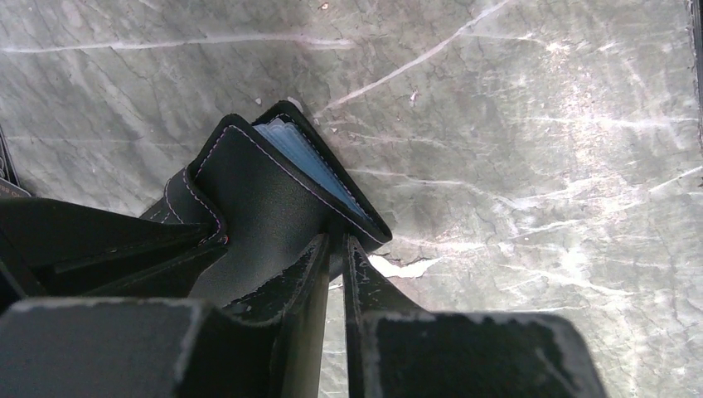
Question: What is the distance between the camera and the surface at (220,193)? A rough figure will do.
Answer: The distance from the camera to the surface at (220,193) comes out to 143 mm.

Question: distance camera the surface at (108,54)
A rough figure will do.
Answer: The distance from the camera to the surface at (108,54) comes out to 148 mm.

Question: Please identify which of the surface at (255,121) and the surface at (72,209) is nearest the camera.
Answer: Between the surface at (255,121) and the surface at (72,209), the one more in the foreground is the surface at (72,209).

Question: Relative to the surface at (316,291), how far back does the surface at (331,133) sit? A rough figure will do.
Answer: In this image, the surface at (331,133) is behind the surface at (316,291) by roughly 43 mm.

